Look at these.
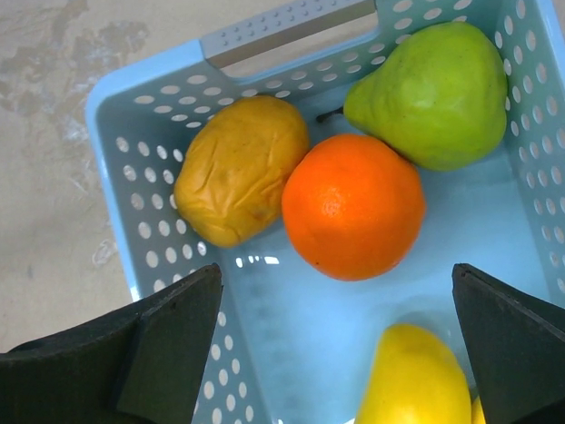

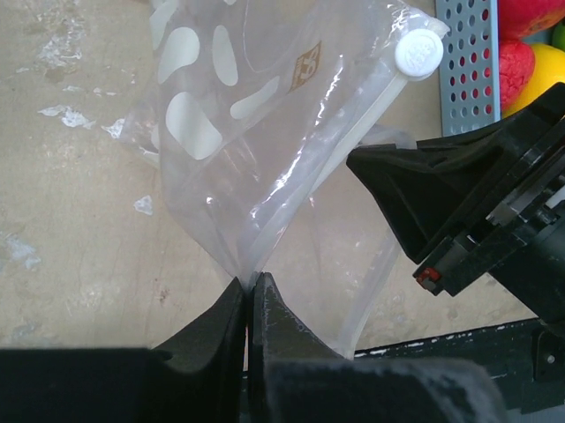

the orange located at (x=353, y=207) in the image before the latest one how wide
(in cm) 6.8 cm
